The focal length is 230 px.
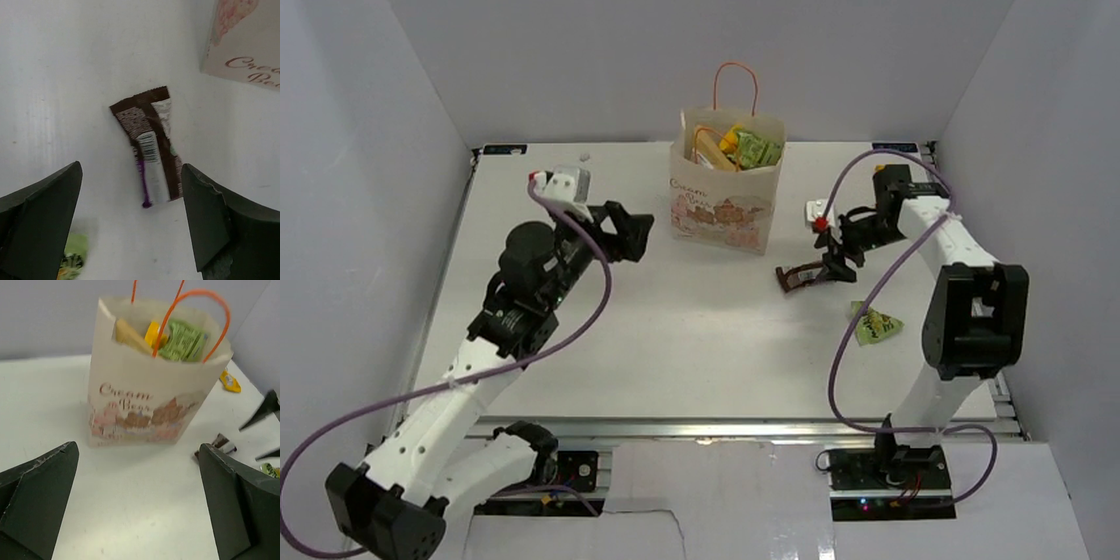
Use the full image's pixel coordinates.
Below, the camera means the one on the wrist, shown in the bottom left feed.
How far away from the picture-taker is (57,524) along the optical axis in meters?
0.119

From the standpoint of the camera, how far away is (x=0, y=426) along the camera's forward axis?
47.9 cm

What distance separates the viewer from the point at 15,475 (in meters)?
0.090

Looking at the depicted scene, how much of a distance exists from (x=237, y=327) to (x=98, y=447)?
0.698m

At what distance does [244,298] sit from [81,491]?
767 millimetres

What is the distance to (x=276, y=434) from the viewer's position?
667 millimetres

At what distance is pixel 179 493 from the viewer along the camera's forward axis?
1.590 ft

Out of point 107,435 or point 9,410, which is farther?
point 9,410

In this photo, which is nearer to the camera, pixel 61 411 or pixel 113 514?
pixel 113 514

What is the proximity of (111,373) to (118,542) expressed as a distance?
0.292 meters

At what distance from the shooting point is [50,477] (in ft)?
0.361

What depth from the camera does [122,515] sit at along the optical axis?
0.431 m

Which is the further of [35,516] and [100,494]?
[100,494]

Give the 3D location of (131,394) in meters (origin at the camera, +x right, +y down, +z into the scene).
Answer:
(-0.012, -0.041, 0.364)

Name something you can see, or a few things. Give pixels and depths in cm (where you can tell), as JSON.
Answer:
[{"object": "tan packet", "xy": [129, 335], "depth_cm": 37.2}, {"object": "yellow pouch", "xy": [230, 380], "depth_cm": 72.8}, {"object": "orange handles", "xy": [228, 315]}]

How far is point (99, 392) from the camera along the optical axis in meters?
0.372

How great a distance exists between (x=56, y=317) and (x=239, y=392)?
1.887 ft

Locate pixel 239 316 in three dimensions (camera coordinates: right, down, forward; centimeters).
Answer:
(35.3, -36.8, 80.2)
